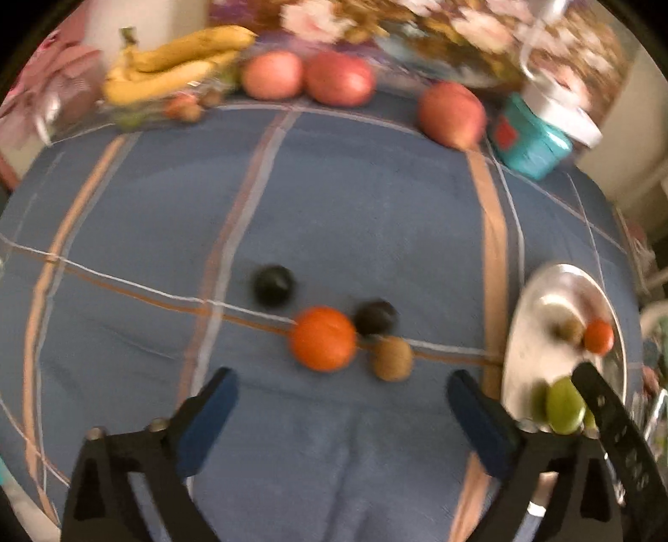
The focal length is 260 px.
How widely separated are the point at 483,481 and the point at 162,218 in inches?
12.61

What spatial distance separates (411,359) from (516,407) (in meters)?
0.108

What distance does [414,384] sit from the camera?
0.482 ft

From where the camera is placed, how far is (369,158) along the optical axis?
213mm

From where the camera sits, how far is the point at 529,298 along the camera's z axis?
14.6 cm

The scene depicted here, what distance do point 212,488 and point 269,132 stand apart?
0.949ft

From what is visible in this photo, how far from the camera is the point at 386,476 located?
0.398ft

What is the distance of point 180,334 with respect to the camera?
0.144 meters

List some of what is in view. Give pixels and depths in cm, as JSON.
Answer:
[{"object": "brown kiwi", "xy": [392, 357], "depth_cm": 13.6}, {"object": "blue checked cloth", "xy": [336, 200], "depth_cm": 19.3}]

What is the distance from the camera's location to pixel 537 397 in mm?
148

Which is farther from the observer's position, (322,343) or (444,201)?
(444,201)

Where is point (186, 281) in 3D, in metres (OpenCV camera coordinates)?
(-0.101, 0.005, 0.158)

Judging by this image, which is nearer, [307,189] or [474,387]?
[474,387]

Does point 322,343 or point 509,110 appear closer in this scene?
point 322,343

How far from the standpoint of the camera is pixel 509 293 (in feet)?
0.581

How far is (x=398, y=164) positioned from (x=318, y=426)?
0.697ft

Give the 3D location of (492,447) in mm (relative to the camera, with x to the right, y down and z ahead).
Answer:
(51, 56, 58)

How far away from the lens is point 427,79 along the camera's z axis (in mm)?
249
